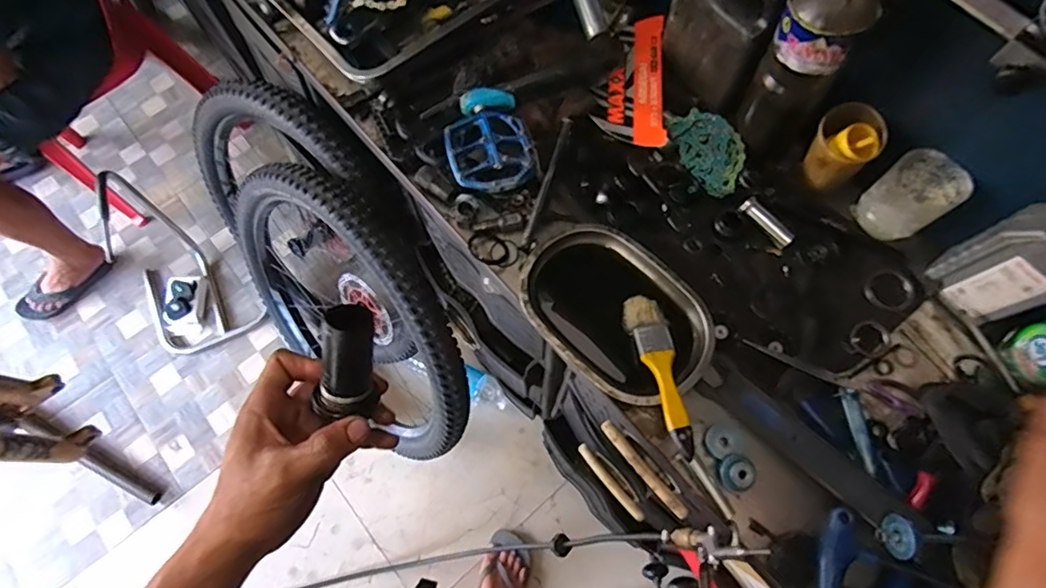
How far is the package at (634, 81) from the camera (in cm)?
70.0
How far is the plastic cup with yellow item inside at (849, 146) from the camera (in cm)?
61.8
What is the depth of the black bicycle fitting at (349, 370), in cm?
36.1
